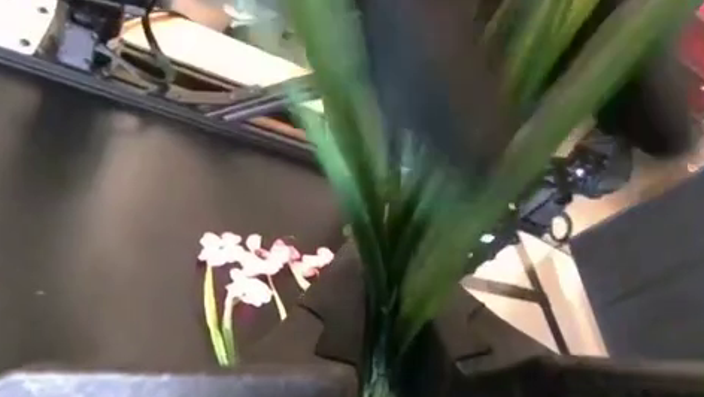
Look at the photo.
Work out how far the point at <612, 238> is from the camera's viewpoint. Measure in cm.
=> 231.8 cm
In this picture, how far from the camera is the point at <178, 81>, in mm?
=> 491 mm
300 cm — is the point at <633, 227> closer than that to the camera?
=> Yes
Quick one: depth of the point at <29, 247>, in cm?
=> 33.2 cm
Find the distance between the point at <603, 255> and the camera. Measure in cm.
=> 232.9 cm
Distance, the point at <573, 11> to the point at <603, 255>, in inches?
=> 100.6 in
